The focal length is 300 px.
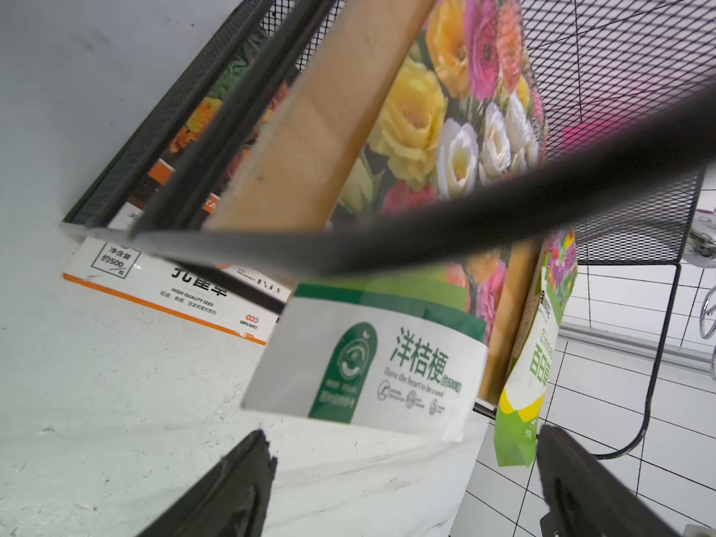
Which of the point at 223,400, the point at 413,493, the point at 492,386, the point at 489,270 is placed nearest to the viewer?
the point at 489,270

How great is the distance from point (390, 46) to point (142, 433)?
0.243 m

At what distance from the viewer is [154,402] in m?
0.206

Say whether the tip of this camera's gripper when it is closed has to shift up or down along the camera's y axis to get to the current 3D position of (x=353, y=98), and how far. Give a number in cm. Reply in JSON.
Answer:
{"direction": "up", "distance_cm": 8.9}

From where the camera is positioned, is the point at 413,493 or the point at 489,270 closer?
the point at 489,270

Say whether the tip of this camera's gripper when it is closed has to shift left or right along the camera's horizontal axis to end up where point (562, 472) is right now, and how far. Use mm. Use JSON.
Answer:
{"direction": "right", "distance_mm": 40}

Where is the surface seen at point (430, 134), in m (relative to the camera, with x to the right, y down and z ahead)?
(0.023, -0.040, 0.092)

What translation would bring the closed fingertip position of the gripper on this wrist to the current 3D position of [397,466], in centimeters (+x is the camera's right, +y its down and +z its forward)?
(4.7, 21.0, 32.3)

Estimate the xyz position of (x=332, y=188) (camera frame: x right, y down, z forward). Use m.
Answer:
(-0.006, -0.018, 0.072)

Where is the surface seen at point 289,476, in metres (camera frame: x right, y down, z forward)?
(-0.061, 0.180, 0.288)

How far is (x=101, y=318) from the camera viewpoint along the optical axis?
0.602 ft

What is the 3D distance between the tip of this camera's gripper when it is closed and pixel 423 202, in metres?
0.070

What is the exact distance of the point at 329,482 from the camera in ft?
1.071

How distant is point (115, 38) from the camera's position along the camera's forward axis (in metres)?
0.170

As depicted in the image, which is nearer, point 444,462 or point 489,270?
point 489,270

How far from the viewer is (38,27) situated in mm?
154

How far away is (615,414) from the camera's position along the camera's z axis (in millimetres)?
553

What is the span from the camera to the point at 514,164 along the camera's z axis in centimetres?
14.1

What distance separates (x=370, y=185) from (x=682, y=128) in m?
0.058

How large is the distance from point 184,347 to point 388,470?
0.321m

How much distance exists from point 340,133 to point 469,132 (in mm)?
61

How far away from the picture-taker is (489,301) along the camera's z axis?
0.139 meters

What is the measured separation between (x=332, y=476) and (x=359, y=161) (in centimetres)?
34.5

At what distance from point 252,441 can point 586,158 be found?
9.5cm

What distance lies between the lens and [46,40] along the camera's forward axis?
0.511 feet

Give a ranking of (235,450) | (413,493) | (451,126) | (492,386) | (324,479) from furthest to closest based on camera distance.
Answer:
1. (413,493)
2. (324,479)
3. (492,386)
4. (451,126)
5. (235,450)

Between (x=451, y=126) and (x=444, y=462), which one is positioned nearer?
(x=451, y=126)
